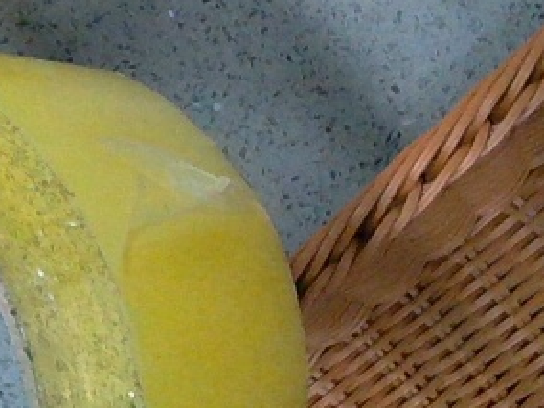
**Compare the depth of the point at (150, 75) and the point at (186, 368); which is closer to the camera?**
The point at (186, 368)

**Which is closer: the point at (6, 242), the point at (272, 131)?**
The point at (6, 242)

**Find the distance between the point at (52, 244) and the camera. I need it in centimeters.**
9 cm

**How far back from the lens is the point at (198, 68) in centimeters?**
26 cm

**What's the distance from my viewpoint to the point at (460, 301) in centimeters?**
25 cm

